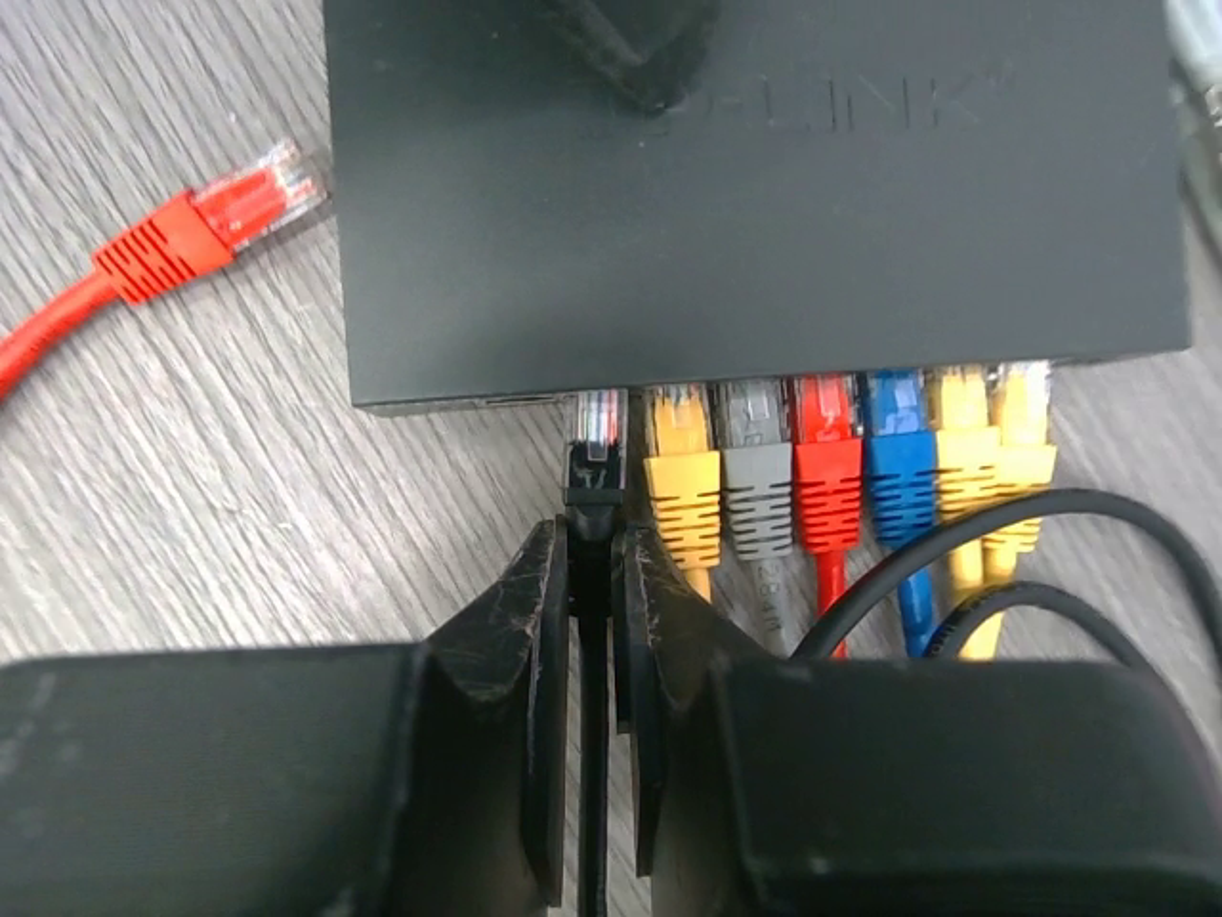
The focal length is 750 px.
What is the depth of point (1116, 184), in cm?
14.1
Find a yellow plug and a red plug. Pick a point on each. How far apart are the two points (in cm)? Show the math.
Yellow plug: pixel (684, 463), depth ≈ 13.8 cm
Red plug: pixel (825, 425), depth ≈ 14.4 cm
Gap across the image ≈ 2.9 cm
Depth gap = 14.4 − 13.8 = 0.6 cm
Total distance = √(gap across the image² + depth gap²) = √(2.9² + 0.6²) = 3.0 cm
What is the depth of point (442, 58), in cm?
12.6
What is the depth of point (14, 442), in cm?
14.2
